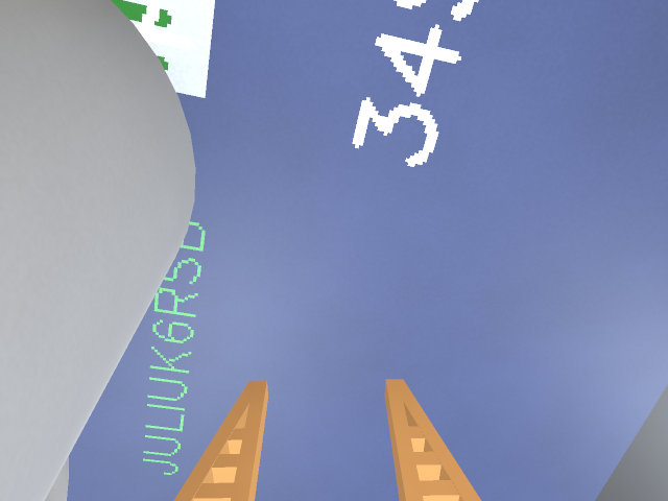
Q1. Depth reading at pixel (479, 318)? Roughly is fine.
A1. 13 cm

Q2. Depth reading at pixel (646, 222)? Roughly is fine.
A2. 12 cm

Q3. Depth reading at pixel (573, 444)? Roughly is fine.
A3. 15 cm

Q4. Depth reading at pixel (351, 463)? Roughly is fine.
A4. 15 cm

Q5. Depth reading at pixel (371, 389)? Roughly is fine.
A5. 14 cm

